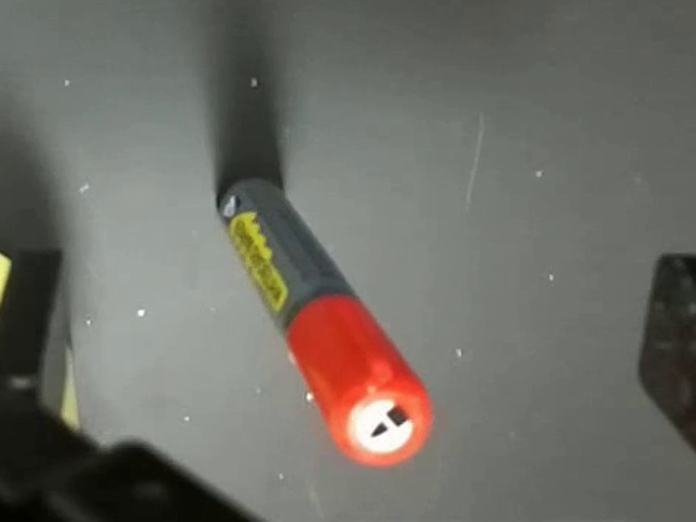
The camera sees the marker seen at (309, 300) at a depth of 8.5 in.
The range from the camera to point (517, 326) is 13.1 in.
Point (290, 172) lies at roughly 11.8 in from the camera.
